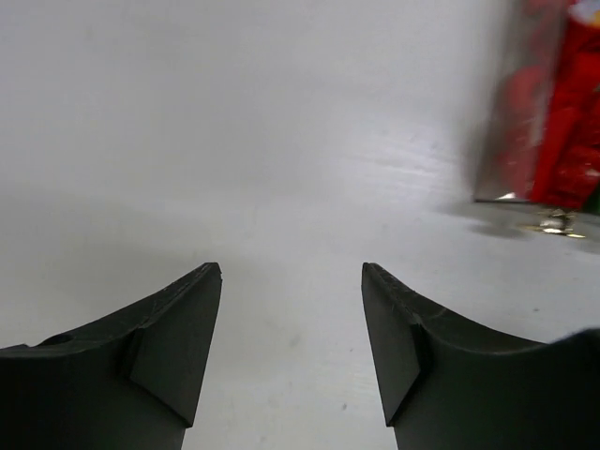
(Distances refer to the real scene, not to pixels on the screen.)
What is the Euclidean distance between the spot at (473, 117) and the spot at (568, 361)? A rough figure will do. Approx. 27 cm
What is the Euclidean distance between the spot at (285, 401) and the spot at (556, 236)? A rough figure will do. Approx. 24 cm
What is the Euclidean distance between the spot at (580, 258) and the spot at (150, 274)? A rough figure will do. Approx. 32 cm
